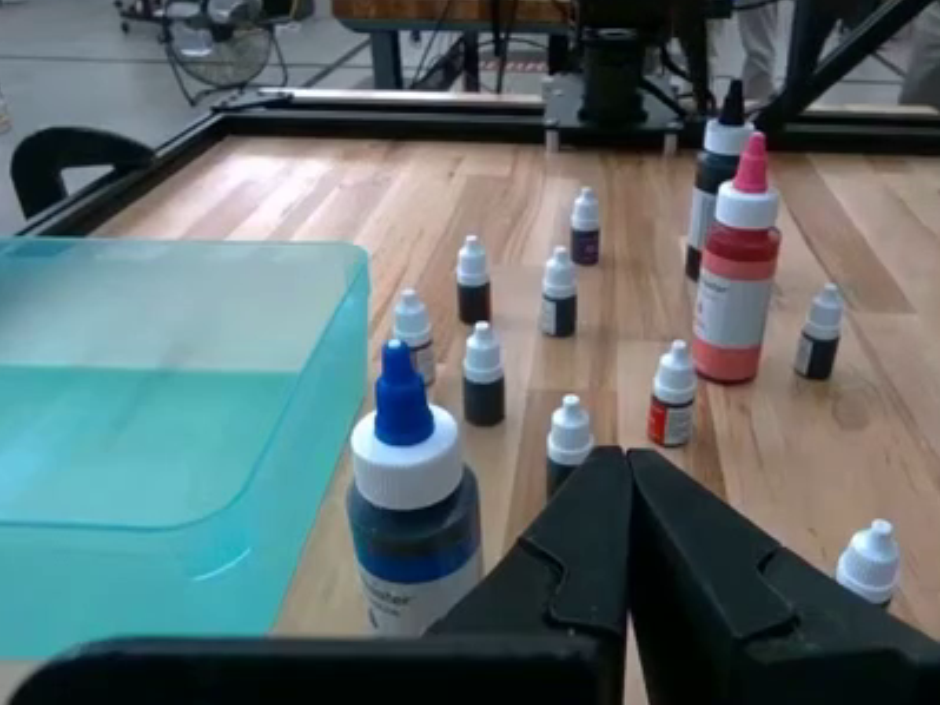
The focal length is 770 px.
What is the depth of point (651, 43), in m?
0.68
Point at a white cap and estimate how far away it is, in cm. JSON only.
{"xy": [872, 557], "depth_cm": 23.4}
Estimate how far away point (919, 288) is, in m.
0.48
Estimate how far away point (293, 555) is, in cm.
27.3
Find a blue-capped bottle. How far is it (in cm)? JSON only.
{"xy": [411, 501], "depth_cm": 18.4}
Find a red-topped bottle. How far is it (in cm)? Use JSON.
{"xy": [740, 253], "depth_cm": 34.6}
